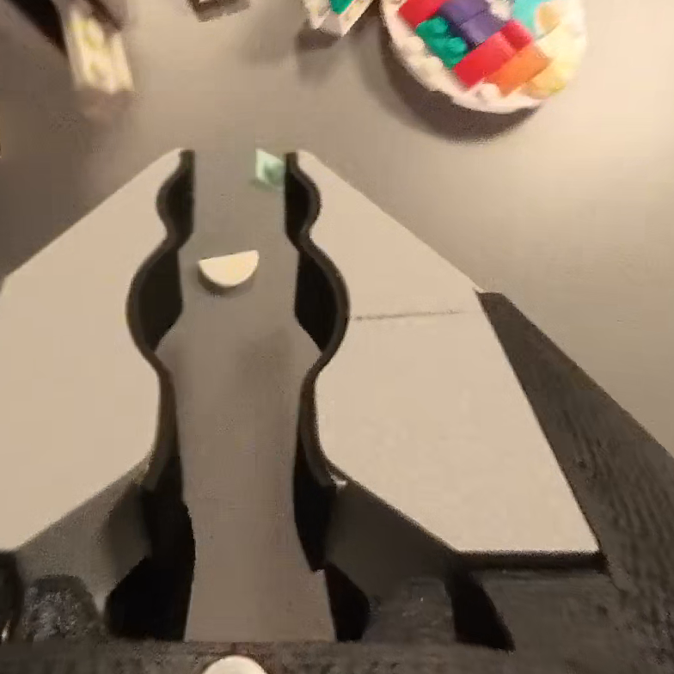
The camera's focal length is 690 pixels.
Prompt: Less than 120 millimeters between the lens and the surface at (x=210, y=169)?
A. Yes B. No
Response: B.

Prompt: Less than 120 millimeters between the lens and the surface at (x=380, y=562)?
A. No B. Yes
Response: B.

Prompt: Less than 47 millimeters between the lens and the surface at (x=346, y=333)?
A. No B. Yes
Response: A.

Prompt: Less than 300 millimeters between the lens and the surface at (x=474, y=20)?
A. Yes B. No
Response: A.

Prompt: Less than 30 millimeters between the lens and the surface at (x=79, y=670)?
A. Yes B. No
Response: B.

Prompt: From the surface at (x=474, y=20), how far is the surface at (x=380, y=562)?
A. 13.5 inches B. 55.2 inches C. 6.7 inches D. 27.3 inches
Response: C.

